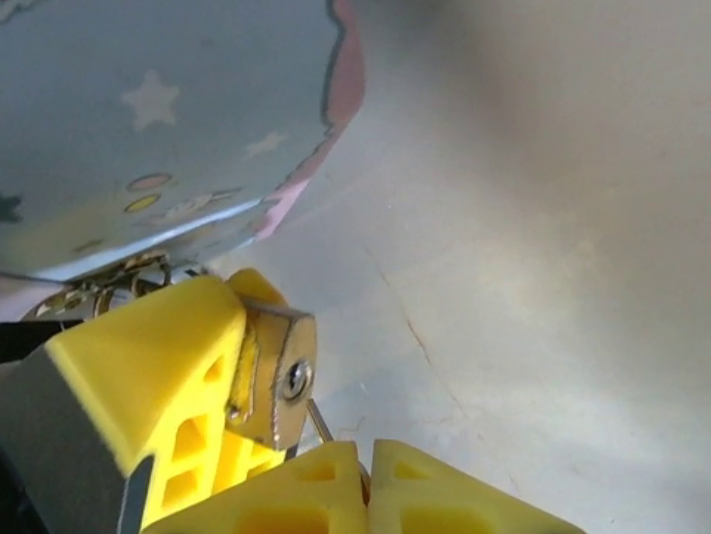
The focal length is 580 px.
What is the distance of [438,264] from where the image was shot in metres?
0.136

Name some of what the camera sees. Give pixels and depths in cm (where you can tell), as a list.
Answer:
- brass padlock (275,377): 11.9 cm
- pale blue cartoon tin (110,85)
- key (320,420): 28.5 cm

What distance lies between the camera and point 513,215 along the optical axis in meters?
0.106

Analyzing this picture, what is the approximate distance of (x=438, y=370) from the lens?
15.7 centimetres

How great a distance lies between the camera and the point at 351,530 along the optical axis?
65 mm

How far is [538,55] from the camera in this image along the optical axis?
0.087 m

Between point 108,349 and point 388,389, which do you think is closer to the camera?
point 108,349

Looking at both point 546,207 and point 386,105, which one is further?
point 386,105

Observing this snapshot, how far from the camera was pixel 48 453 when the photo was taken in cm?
12.3

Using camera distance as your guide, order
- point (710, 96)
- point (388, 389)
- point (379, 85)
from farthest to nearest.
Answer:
point (388, 389) > point (379, 85) > point (710, 96)

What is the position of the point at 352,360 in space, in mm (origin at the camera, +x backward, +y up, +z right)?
(-213, -34, -1)

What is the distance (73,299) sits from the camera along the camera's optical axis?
0.119 metres

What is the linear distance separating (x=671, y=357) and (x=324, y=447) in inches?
2.15

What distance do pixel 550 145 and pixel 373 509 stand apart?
6.1 cm

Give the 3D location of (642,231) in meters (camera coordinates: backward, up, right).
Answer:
(-0.084, 0.005, 0.042)

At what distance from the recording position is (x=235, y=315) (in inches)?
4.72

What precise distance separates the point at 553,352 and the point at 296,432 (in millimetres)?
59

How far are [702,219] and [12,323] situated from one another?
0.614ft
